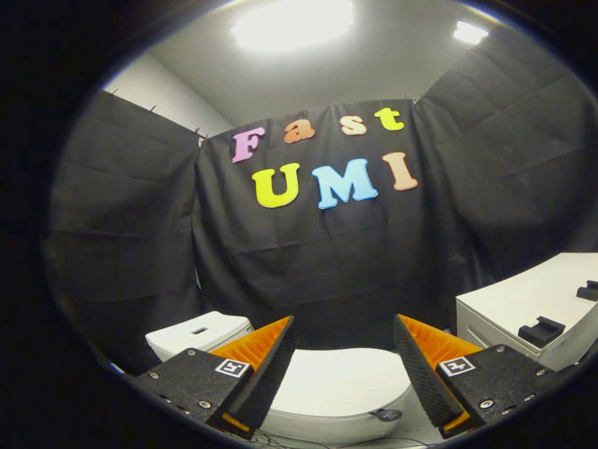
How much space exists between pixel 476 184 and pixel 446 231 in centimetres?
37.3

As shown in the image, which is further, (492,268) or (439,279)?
(439,279)

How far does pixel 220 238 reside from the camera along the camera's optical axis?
1.221 metres

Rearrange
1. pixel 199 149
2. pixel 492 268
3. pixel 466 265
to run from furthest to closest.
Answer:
pixel 199 149 → pixel 466 265 → pixel 492 268

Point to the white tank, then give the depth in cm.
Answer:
(199, 334), 46.1 cm

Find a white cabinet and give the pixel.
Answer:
[546, 300]

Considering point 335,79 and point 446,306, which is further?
point 335,79

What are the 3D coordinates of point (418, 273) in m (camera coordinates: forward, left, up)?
(1.028, -0.700, -0.337)

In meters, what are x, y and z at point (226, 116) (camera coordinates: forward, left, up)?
(2.109, 0.994, 1.507)

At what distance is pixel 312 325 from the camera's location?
1.088 metres

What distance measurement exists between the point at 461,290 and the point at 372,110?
1.557m

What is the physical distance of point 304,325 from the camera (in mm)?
1095

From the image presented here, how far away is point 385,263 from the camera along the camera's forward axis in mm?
1072

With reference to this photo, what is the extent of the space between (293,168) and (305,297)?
35.23 inches

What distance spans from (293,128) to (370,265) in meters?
1.172

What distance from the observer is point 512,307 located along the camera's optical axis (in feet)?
0.662

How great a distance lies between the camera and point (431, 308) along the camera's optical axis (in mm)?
987

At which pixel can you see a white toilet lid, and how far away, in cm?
(338,383), 34.8 cm

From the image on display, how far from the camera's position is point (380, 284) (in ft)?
3.477

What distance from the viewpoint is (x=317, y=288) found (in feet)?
3.656
